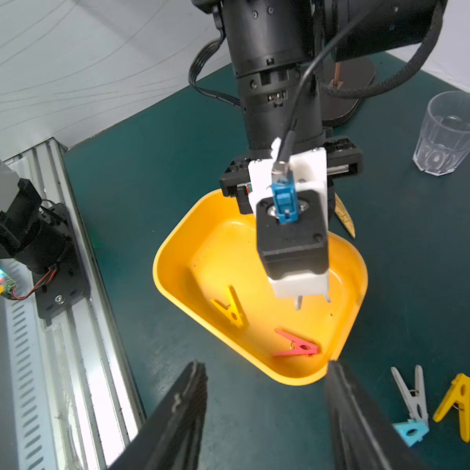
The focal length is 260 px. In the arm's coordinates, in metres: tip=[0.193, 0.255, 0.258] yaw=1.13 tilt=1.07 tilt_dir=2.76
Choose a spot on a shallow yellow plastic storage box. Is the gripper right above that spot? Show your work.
Shallow yellow plastic storage box: pixel (206, 258)
Going straight down, the gripper lands at: (281, 414)
Gap right in the image ≈ -0.107 m
Gap up in the image ≈ 0.187 m
Image right, in the arm's axes = (cos(yaw), sin(yaw)) = (cos(1.13), sin(1.13)) = (0.427, 0.904)
Image up, in the arm's axes = (-sin(yaw), cos(yaw)) = (-0.904, 0.427)
Move = gap right · image right + gap up · image up = -0.107 · (0.427, 0.904) + 0.187 · (-0.904, 0.427) = (-0.215, -0.017) m
New position = tip + move = (0.193, 0.255) + (-0.215, -0.017) = (-0.022, 0.238) m
Length of the move = √((-0.215)² + (-0.017)²) = 0.216 m
Lined up (within 0.02 m)? 0.216 ≥ 0.02, so no
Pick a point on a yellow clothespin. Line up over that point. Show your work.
Yellow clothespin: pixel (459, 392)
Going straight down, the gripper lands at: (281, 414)
Gap right in the image ≈ 0.191 m
Gap up in the image ≈ 0.018 m
Image right, in the arm's axes = (cos(yaw), sin(yaw)) = (cos(1.13), sin(1.13)) = (0.427, 0.904)
Image up, in the arm's axes = (-sin(yaw), cos(yaw)) = (-0.904, 0.427)
Move = gap right · image right + gap up · image up = 0.191 · (0.427, 0.904) + 0.018 · (-0.904, 0.427) = (0.065, 0.180) m
New position = tip + move = (0.193, 0.255) + (0.065, 0.180) = (0.258, 0.435) m
Length of the move = √(0.065² + 0.180²) = 0.191 m
Already lined up (within 0.02 m)? 0.191 ≥ 0.02, so no
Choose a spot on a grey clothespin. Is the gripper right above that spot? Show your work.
Grey clothespin: pixel (414, 398)
Going straight down, the gripper lands at: (281, 414)
Gap right in the image ≈ 0.145 m
Gap up in the image ≈ 0.013 m
Image right, in the arm's axes = (cos(yaw), sin(yaw)) = (cos(1.13), sin(1.13)) = (0.427, 0.904)
Image up, in the arm's axes = (-sin(yaw), cos(yaw)) = (-0.904, 0.427)
Move = gap right · image right + gap up · image up = 0.145 · (0.427, 0.904) + 0.013 · (-0.904, 0.427) = (0.050, 0.137) m
New position = tip + move = (0.193, 0.255) + (0.050, 0.137) = (0.243, 0.392) m
Length of the move = √(0.050² + 0.137²) = 0.146 m
Lined up (within 0.02 m)? 0.146 ≥ 0.02, so no
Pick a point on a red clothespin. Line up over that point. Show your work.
Red clothespin: pixel (305, 348)
Going straight down, the gripper lands at: (281, 414)
Gap right in the image ≈ 0.032 m
Gap up in the image ≈ 0.065 m
Image right, in the arm's axes = (cos(yaw), sin(yaw)) = (cos(1.13), sin(1.13)) = (0.427, 0.904)
Image up, in the arm's axes = (-sin(yaw), cos(yaw)) = (-0.904, 0.427)
Move = gap right · image right + gap up · image up = 0.032 · (0.427, 0.904) + 0.065 · (-0.904, 0.427) = (-0.045, 0.057) m
New position = tip + move = (0.193, 0.255) + (-0.045, 0.057) = (0.148, 0.312) m
Length of the move = √((-0.045)² + 0.057²) = 0.073 m
Already lined up (within 0.02 m)? 0.073 ≥ 0.02, so no
